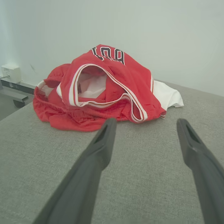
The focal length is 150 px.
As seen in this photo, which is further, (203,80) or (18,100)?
(18,100)

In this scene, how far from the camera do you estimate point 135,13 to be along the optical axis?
2.089ft

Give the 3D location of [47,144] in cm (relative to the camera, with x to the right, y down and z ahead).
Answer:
(-10.2, 5.3, 26.3)

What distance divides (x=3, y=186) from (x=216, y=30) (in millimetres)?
770

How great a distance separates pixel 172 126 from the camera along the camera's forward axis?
28.4 centimetres

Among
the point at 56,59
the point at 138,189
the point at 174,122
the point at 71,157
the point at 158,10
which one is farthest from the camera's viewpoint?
the point at 56,59

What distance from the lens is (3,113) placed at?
3.004 ft

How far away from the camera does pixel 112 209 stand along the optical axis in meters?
0.184

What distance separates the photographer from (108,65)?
0.306 m

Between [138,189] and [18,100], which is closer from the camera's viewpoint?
[138,189]

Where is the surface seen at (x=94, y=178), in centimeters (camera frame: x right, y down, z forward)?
(-0.8, 3.2, 7.4)

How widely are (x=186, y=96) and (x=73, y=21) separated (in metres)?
0.651

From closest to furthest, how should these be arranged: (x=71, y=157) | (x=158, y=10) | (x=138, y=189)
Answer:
(x=138, y=189) → (x=71, y=157) → (x=158, y=10)

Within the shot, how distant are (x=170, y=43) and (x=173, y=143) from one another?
1.762 ft

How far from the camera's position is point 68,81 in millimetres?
274

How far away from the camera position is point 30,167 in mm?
234

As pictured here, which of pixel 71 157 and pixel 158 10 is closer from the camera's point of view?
pixel 71 157

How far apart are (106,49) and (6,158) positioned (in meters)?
0.282

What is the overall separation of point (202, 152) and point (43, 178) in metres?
0.216

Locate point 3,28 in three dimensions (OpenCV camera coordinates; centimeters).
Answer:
(-59.6, -46.3, 94.0)

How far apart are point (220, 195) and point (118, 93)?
255 millimetres

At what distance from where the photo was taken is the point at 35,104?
1.074 ft

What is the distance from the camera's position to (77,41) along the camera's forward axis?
79.9 centimetres
